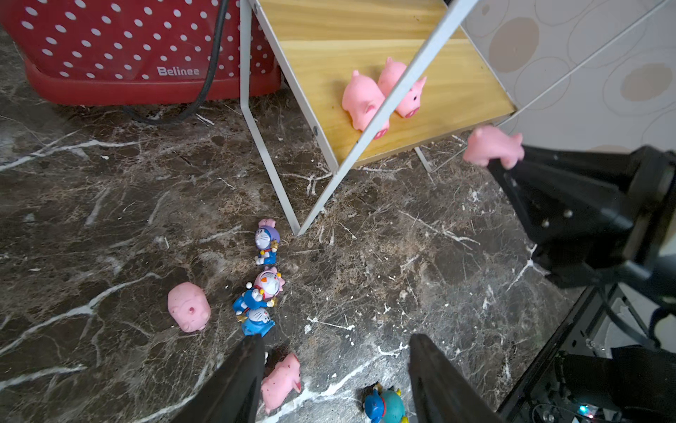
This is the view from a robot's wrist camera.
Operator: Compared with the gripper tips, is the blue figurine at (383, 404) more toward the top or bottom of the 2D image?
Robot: bottom
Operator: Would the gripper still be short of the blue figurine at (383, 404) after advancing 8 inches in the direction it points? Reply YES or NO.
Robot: NO
